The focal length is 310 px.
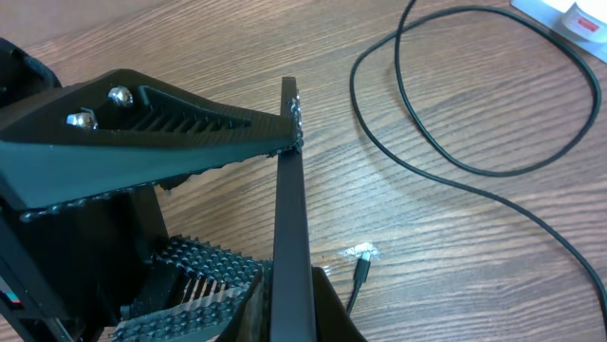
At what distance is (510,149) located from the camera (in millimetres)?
307

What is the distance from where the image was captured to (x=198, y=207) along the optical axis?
34.3cm

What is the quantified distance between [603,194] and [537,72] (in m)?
0.136

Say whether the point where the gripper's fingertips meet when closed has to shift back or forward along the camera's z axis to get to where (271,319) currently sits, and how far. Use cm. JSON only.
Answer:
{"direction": "back", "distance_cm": 3.3}

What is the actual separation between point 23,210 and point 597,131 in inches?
16.84

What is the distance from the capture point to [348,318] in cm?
6.4

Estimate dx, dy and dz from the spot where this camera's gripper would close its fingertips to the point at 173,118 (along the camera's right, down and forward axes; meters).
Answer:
(-0.045, -0.053, 0.015)

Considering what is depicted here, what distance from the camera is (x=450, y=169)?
311 millimetres

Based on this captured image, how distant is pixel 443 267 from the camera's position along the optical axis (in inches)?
11.30

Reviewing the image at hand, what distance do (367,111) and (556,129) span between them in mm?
187

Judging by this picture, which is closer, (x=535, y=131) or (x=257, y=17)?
(x=535, y=131)

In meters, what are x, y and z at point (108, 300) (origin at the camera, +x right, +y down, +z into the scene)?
(-0.080, 0.054, 0.127)

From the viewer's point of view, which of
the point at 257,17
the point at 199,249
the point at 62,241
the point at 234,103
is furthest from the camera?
the point at 257,17

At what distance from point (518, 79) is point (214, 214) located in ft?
1.173

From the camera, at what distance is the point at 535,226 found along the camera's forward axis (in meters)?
0.284

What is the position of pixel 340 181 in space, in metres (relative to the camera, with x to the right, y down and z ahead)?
(0.043, 0.013, 0.326)

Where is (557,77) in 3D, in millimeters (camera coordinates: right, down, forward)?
(269, -97, 319)

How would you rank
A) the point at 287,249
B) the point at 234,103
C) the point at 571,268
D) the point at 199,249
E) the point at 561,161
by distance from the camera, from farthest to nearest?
1. the point at 234,103
2. the point at 561,161
3. the point at 571,268
4. the point at 199,249
5. the point at 287,249

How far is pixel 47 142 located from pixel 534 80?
406mm

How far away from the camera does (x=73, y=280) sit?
0.352ft

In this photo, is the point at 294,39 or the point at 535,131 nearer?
the point at 535,131

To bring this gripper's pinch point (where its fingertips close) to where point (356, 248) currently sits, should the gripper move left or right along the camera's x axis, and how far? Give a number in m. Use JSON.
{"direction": "right", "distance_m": 0.055}

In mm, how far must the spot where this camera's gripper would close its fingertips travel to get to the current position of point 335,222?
224

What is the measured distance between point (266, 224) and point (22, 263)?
0.242m

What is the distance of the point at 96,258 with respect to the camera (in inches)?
4.72

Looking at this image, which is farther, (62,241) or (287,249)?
(62,241)

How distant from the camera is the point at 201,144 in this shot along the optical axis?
0.089 meters
